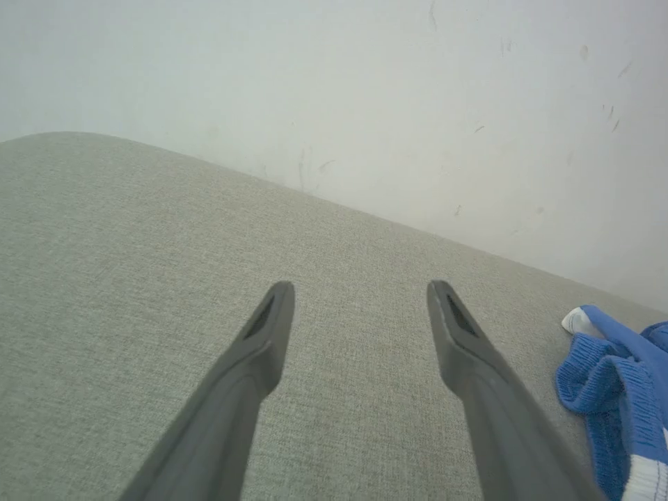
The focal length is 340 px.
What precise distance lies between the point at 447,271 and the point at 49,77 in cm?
65.7

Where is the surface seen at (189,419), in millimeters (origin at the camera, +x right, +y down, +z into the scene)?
(-26, 30, 65)

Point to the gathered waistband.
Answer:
(625,397)

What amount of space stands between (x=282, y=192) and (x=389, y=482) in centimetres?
31.9

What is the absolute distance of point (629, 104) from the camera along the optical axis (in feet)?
1.364

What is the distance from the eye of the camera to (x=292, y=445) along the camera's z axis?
0.171 meters

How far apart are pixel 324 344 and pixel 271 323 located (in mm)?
141

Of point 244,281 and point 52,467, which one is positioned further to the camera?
point 244,281

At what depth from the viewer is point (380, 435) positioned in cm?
18.2

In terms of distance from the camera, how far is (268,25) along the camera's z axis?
453 millimetres

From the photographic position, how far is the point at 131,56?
0.509 metres

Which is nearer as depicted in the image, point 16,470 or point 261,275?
point 16,470

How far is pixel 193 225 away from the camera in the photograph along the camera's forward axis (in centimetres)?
29.7

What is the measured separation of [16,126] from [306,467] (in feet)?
2.481

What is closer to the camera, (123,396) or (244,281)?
(123,396)

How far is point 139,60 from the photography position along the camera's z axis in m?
0.510

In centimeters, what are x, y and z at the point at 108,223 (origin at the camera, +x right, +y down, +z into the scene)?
(-17.0, -2.0, 27.6)

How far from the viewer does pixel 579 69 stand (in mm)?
407
